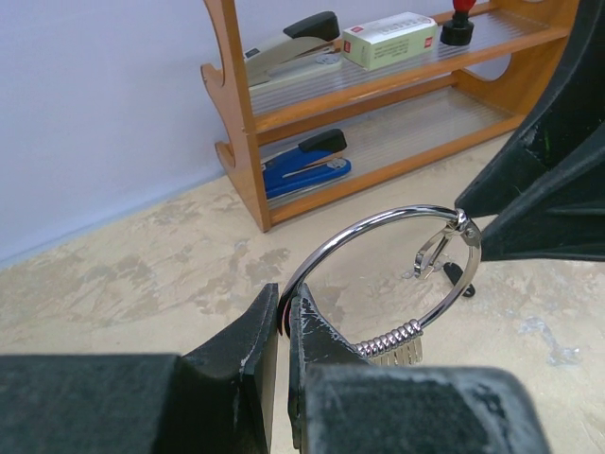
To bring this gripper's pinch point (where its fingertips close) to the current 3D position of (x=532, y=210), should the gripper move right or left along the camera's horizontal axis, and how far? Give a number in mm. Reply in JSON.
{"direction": "right", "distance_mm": 107}

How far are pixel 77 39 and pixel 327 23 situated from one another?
10.95 inches

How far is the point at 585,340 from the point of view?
1.200 feet

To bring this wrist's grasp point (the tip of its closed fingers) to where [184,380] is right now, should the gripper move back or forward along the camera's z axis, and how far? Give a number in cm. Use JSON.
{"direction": "back", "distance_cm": 11.3}

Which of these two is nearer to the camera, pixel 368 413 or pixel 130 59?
pixel 368 413

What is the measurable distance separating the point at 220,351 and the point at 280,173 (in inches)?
17.20

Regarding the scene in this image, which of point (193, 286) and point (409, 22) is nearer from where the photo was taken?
point (193, 286)

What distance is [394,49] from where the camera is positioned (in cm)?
44.7

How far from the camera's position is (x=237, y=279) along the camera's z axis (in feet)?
1.423

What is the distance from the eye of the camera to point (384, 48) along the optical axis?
436 millimetres

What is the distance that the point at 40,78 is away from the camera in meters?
0.402

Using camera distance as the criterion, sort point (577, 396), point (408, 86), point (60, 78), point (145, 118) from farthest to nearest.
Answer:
point (408, 86) > point (145, 118) > point (60, 78) > point (577, 396)

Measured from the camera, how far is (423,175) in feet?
1.798

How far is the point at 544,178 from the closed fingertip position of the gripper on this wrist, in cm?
12.0

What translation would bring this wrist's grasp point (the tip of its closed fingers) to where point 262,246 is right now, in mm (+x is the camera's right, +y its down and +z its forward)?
(-49, -4, 319)

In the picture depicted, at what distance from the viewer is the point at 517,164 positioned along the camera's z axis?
0.628ft

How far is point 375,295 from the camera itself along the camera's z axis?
0.412 metres

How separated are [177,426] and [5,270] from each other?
1.852 feet

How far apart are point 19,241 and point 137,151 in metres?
0.197

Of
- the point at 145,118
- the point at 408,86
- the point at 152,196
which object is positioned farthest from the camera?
the point at 408,86

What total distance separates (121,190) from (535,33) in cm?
62.5

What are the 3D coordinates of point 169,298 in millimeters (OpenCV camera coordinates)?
(-158, 78, 420)

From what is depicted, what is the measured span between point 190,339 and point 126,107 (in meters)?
0.304

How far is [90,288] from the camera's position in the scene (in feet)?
1.421

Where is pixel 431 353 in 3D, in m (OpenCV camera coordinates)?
(0.123, 0.122, 0.364)

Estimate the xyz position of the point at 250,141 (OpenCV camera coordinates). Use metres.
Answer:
(-0.058, -0.089, 0.370)

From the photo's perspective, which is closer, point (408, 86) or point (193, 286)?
point (193, 286)
